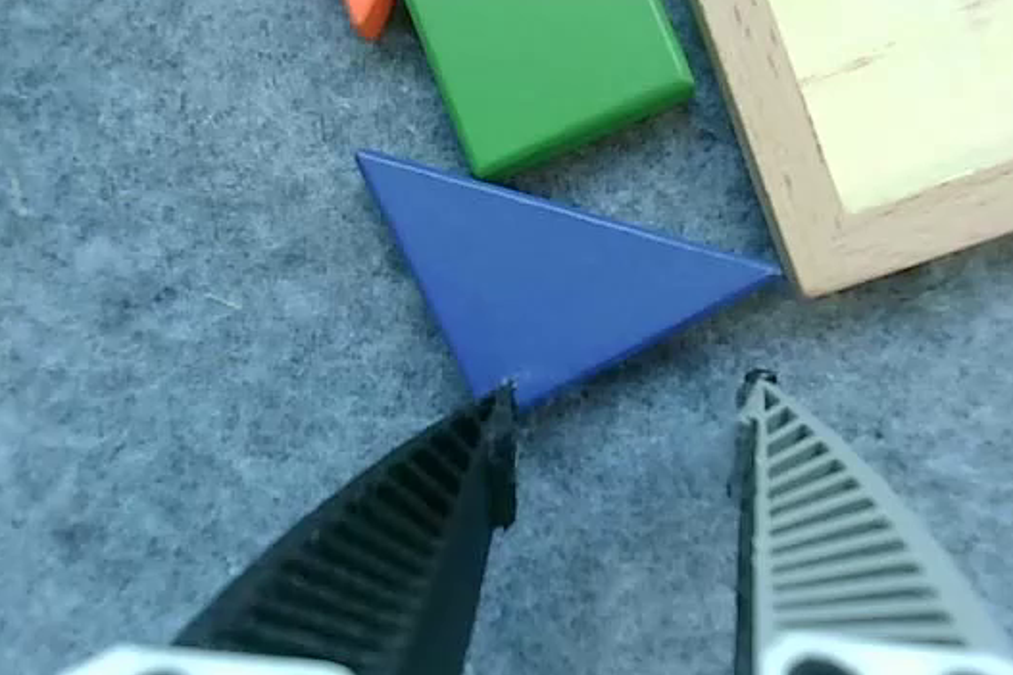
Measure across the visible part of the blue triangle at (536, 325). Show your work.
True size ≈ 2.8 cm
Endpoints: (516, 398), (570, 209)
Size in pixels = √((570 − 516)² + (398 − 209)²) = 197 px
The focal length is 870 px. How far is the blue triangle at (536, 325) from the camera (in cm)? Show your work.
Distance = focal length × true size ÷ size in pixels = 870 × 2.8 ÷ 197 = 12.4 cm
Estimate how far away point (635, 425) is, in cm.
13.0
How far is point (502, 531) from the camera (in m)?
0.129
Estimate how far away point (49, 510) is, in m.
0.139
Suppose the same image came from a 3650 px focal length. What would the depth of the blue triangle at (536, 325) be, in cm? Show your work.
Distance = focal length × true size ÷ size in pixels = 3650 × 2.8 ÷ 197 = 51.9 cm
